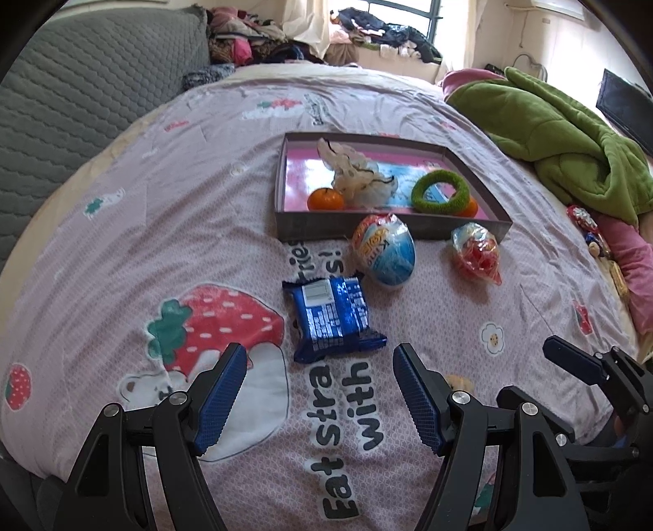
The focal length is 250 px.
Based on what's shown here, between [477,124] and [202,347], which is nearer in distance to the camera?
[202,347]

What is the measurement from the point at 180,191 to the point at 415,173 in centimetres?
34.9

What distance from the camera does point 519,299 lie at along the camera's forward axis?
22.3 centimetres

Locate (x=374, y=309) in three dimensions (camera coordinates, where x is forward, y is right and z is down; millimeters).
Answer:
(205, 39, 36)

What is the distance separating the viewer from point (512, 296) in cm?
22.5

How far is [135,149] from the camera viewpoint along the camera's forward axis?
392 mm

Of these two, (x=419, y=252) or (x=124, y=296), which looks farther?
(x=419, y=252)

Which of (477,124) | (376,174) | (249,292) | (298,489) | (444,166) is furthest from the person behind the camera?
(477,124)

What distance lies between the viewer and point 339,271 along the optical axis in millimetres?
233

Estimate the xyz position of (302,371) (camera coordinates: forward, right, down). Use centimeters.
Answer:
(17.3, -1.8, 7.7)

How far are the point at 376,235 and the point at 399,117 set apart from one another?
0.53m

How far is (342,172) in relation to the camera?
0.25 m

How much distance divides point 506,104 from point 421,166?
558 millimetres

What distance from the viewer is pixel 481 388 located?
0.17m

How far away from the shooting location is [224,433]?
0.13 meters

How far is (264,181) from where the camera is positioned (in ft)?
1.06

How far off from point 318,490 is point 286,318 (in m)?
0.13
